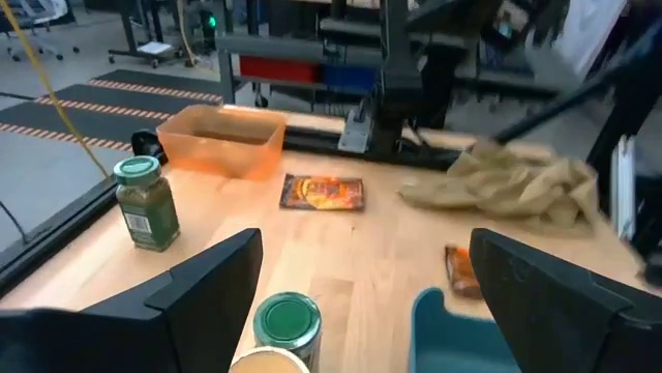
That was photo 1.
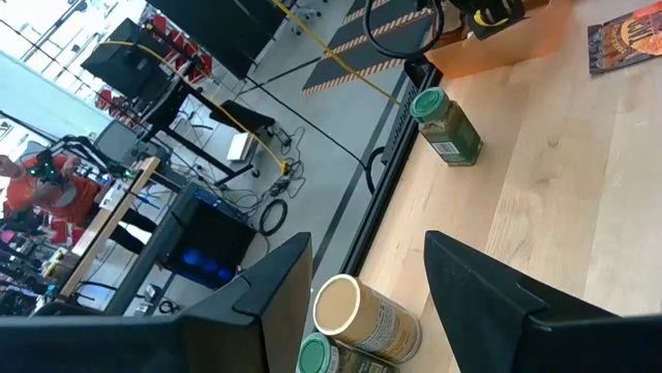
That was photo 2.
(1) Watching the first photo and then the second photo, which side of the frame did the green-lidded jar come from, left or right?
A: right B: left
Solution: B: left
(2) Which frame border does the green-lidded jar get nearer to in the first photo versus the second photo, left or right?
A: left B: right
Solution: A: left
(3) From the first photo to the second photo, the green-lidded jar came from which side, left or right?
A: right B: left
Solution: B: left
